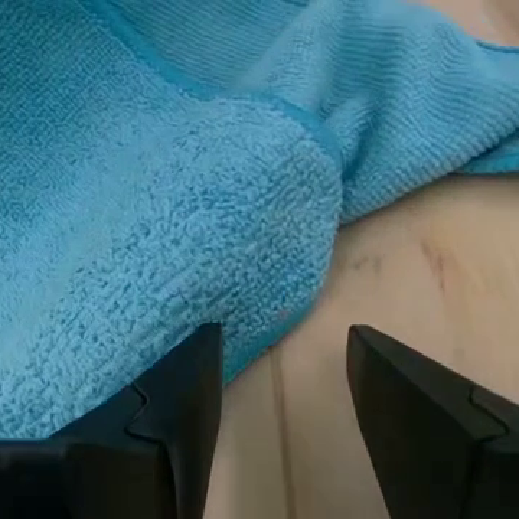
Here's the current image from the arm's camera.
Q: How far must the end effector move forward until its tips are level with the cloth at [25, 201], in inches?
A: 2.0 inches along the approach axis.
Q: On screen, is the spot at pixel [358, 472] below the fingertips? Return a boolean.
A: True.
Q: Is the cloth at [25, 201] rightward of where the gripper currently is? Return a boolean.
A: false
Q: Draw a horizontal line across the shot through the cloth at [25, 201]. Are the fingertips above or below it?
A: The fingertips appear below the cloth at [25, 201] in the shot.
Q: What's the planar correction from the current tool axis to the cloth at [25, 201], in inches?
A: Move the gripper 3.2 inches left and 0.9 inches up.
